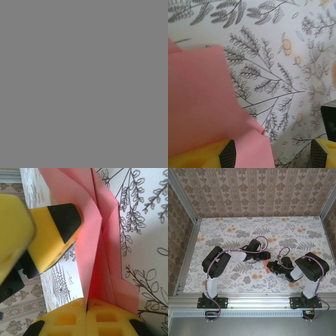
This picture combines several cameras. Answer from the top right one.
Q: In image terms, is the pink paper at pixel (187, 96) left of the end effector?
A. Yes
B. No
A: A
